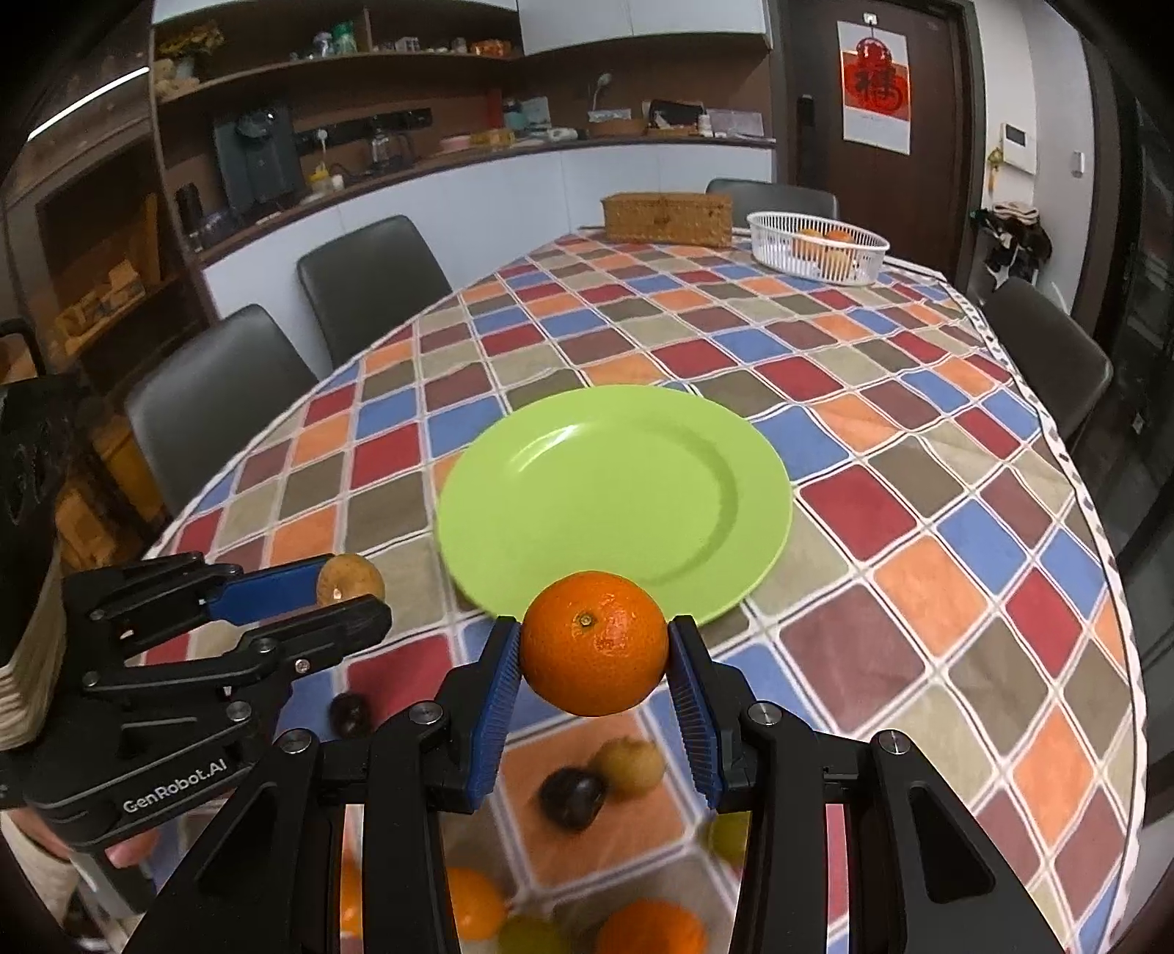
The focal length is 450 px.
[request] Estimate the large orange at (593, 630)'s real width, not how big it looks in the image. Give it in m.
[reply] 0.037
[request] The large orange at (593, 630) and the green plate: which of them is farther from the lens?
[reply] green plate
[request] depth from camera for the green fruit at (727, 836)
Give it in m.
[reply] 0.134
